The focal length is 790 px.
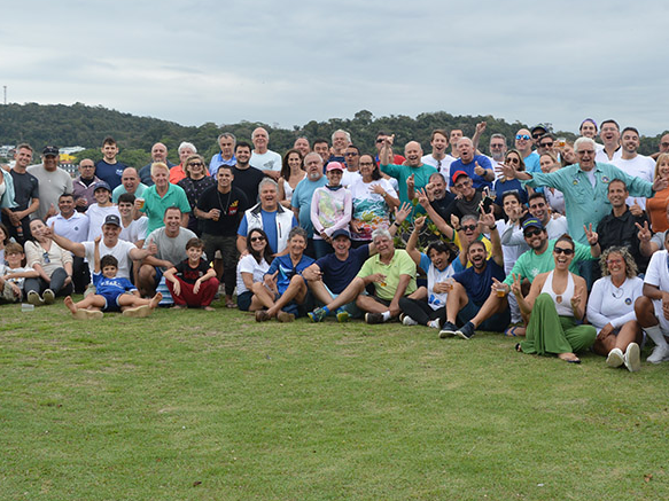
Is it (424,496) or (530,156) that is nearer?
(424,496)

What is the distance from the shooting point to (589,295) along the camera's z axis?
7.36 meters

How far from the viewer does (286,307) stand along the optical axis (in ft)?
31.1

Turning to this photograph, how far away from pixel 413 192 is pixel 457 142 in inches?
32.6

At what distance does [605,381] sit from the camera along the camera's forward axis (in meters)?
6.23

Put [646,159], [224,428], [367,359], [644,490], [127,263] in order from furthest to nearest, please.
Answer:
[127,263], [646,159], [367,359], [224,428], [644,490]

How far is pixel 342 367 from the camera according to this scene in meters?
6.94

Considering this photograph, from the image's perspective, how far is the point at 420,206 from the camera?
9.57 metres

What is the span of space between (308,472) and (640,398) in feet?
8.85

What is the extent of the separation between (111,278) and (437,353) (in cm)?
457

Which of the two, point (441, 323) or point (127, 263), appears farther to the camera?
point (127, 263)

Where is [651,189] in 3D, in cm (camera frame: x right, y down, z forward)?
(324, -62, 774)

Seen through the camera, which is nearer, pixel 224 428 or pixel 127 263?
pixel 224 428

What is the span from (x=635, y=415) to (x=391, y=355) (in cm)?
256

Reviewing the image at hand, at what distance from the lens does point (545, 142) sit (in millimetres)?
9364

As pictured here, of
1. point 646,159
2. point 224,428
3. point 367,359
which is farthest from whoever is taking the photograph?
point 646,159

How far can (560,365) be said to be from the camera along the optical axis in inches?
268

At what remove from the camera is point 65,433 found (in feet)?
17.3

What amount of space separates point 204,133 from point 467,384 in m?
13.4

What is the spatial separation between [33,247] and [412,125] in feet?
24.5

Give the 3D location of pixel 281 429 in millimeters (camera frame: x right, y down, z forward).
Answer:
(-313, 1134, 5243)

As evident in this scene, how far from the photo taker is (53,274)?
35.0 feet

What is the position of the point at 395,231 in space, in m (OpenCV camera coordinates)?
(0.75, -0.24, 9.62)
